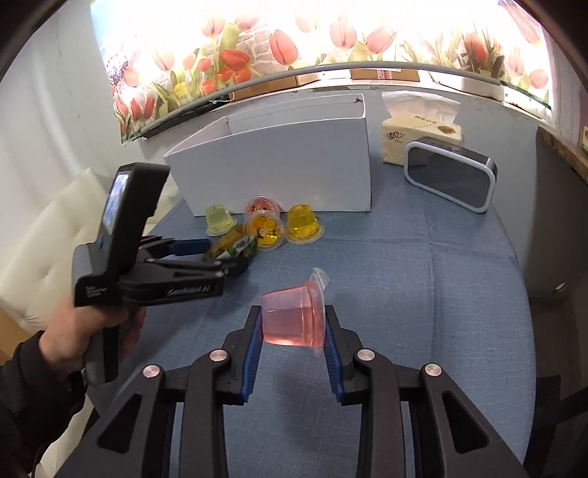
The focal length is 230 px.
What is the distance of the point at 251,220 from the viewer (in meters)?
0.24

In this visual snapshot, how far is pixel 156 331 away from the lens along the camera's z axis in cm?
21.1

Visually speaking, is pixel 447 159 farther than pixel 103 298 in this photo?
Yes

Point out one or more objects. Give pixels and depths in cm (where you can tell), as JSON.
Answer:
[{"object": "tissue pack", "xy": [421, 134], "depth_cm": 26.6}, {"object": "pink jelly cup", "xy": [294, 317], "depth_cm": 11.4}, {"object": "cream sofa", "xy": [52, 235]}, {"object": "box", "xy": [279, 166], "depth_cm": 25.3}]

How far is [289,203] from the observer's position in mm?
293

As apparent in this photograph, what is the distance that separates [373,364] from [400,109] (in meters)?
0.37

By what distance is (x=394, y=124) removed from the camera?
28.9 centimetres

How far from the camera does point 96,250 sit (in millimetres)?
124

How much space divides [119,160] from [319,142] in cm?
123.4

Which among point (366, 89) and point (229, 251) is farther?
point (366, 89)

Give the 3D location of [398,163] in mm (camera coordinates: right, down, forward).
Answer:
(185, -153, 330)

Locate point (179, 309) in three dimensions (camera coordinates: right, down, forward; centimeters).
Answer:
(-12.3, 6.1, 22.7)

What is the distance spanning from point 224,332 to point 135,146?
1038 millimetres

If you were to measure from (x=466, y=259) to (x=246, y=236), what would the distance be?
0.792 ft

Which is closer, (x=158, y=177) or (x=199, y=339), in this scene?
(x=158, y=177)

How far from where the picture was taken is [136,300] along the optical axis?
0.13 meters

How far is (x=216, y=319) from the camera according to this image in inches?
8.20

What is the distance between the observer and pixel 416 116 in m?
0.28
